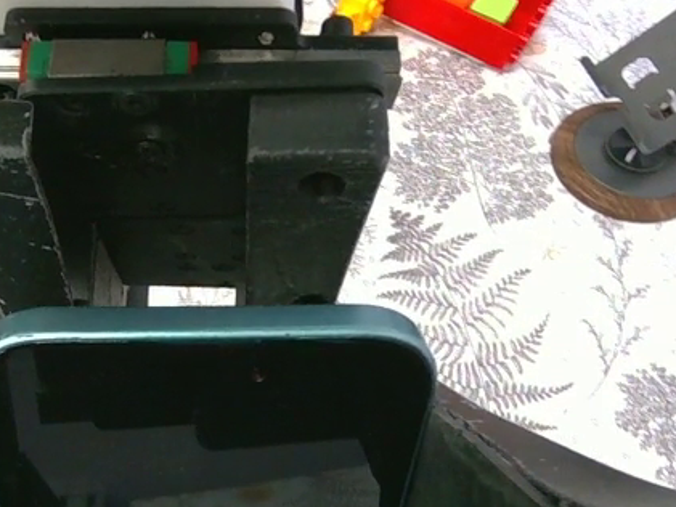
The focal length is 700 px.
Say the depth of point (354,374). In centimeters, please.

About 10.5 centimeters from the camera.

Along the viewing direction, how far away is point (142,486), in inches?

That's 4.4 inches.

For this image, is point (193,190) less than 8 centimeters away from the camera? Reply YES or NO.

NO.

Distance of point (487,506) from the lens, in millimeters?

Approximately 92 millimeters.

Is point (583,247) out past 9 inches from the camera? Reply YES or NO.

YES.

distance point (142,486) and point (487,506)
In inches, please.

approx 2.2 inches

